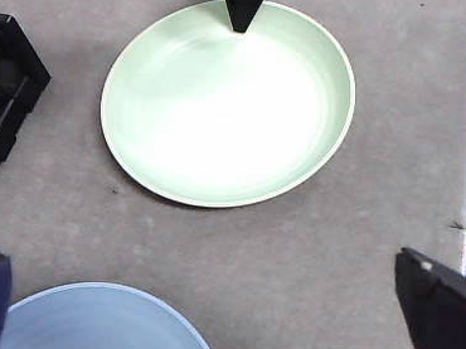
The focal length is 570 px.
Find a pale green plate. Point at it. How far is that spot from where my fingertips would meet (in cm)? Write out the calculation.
Where the fingertips would meet: pixel (204, 270), depth ≈ 13.3 cm
Pale green plate: pixel (218, 116), depth ≈ 46.4 cm
Ahead = object depth - fingertip depth = 46.4 - 13.3 = 33.1 cm
Right of the fingertips ≈ 1.1 cm
Down from the fingertips ≈ -5.8 cm
Straight-line distance = √(ahead² + right² + down²) = √(33.1² + 1.1² + (-5.8)²) = 33.6 cm
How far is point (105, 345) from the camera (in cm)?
37.9
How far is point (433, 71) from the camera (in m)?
0.455
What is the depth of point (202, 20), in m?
0.506
